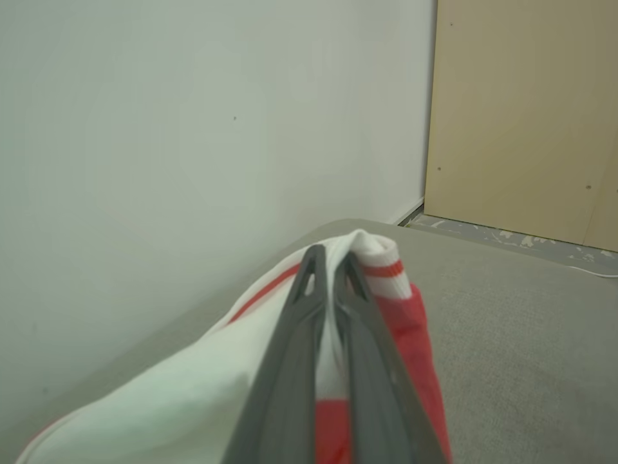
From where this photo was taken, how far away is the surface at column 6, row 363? 386 mm, roughly.
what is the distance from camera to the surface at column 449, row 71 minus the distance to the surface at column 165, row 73 620 mm, approximately.
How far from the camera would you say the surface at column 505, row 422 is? 246 mm or so.
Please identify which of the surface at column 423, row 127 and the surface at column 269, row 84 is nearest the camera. Looks like the surface at column 269, row 84.
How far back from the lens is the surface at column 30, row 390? Around 409 mm.
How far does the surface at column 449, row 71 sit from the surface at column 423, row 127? My estimate is 226 mm.
